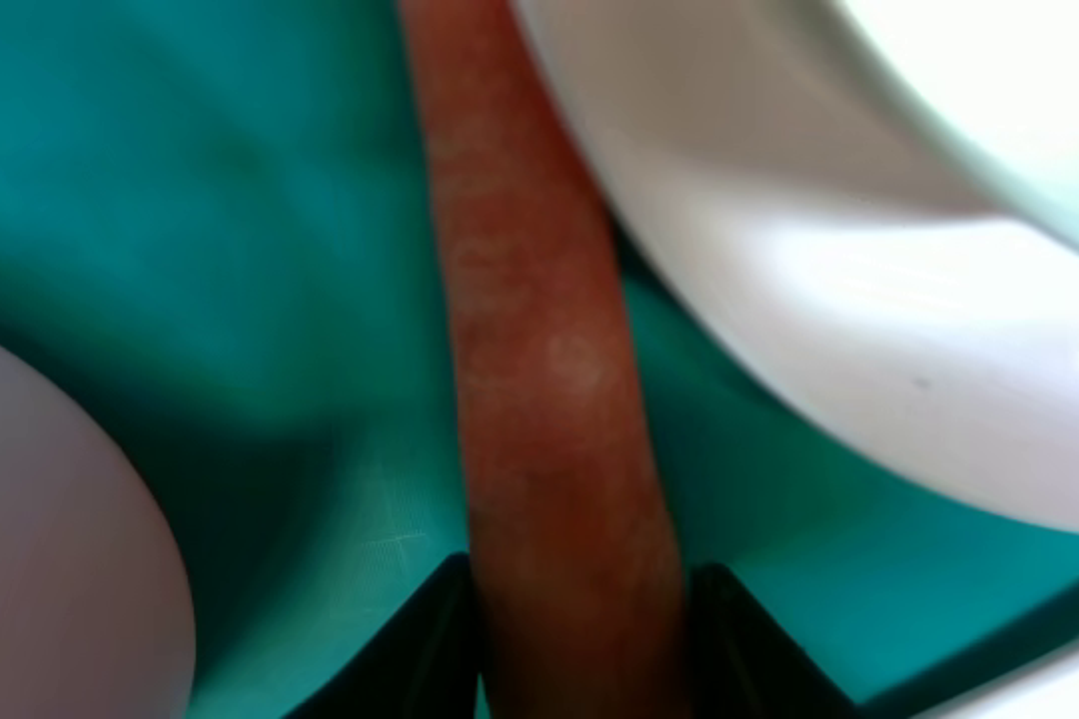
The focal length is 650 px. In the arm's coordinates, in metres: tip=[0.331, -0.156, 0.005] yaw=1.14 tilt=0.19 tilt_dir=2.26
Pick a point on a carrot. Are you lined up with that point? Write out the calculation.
Carrot: pixel (574, 550)
Where the gripper would land: (580, 590)
Gap right in the image: about -0.002 m
Gap up in the image: about 0.013 m
Image right, in the arm's axes = (cos(yaw), sin(yaw)) = (cos(1.14), sin(1.14)) = (0.418, 0.909)
Image up, in the arm's axes = (-sin(yaw), cos(yaw)) = (-0.909, 0.418)
Move = gap right * image right + gap up * image up = -0.002 * (0.418, 0.909) + 0.013 * (-0.909, 0.418) = (-0.013, 0.004) m
Goal = tip + move = (0.331, -0.156) + (-0.013, 0.004) = (0.318, -0.152) m
Distance to move = sqrt((-0.013)^2 + 0.004^2) = 0.014 m
Lined up (within 0.02 m)? 0.014 < 0.02, so yes
